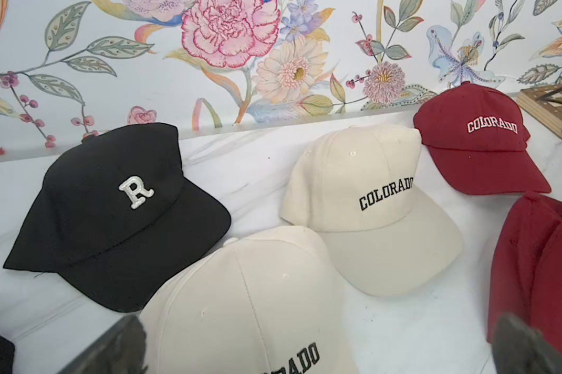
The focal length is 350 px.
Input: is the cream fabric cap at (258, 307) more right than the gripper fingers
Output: No.
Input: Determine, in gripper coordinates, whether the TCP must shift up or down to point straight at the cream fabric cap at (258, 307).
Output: Down.
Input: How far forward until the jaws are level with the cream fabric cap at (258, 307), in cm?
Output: ~11.9 cm.
